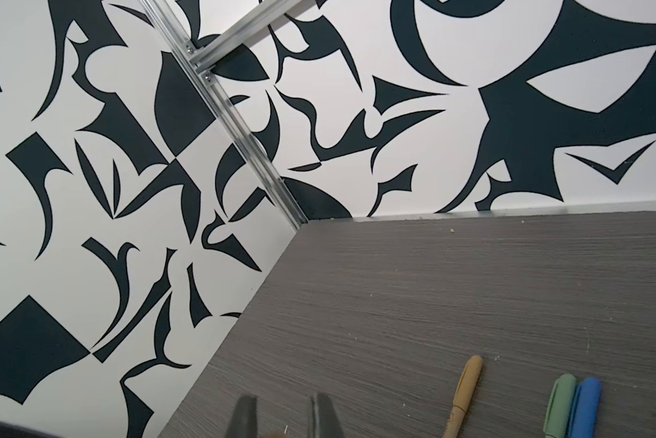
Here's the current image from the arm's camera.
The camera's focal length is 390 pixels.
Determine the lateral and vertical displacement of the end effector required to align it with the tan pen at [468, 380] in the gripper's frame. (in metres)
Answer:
Right: 0.201 m; down: 0.266 m
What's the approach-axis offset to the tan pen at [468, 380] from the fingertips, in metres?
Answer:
Around 0.222 m
